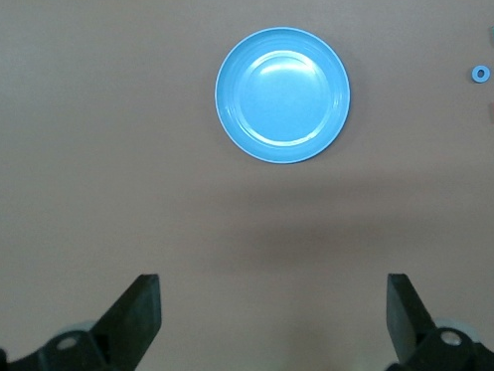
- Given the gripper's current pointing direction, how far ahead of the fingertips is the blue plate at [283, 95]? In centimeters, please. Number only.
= 42.2
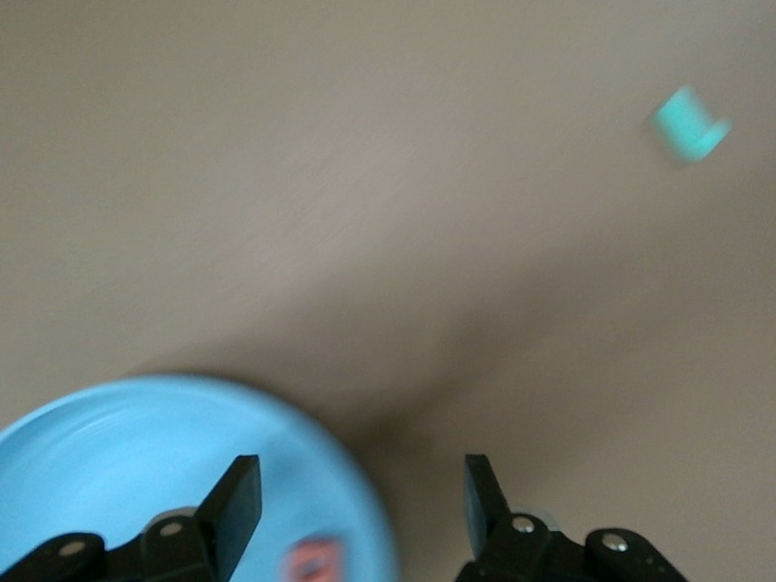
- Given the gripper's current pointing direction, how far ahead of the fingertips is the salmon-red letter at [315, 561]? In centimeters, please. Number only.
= 5.0
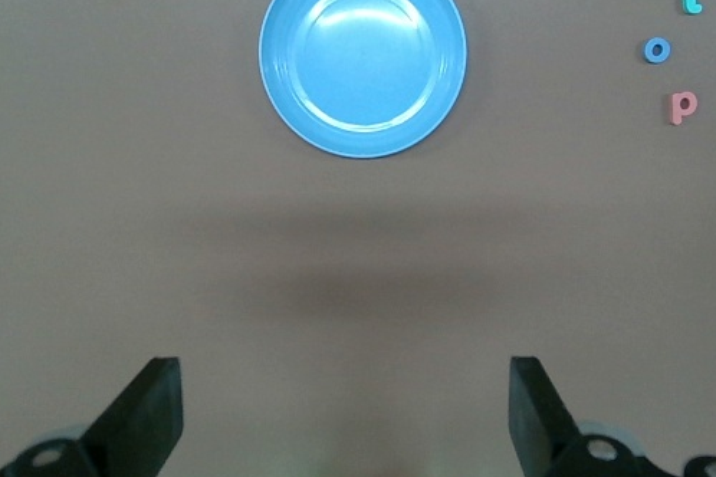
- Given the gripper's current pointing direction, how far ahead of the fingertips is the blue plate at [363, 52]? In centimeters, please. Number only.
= 39.5
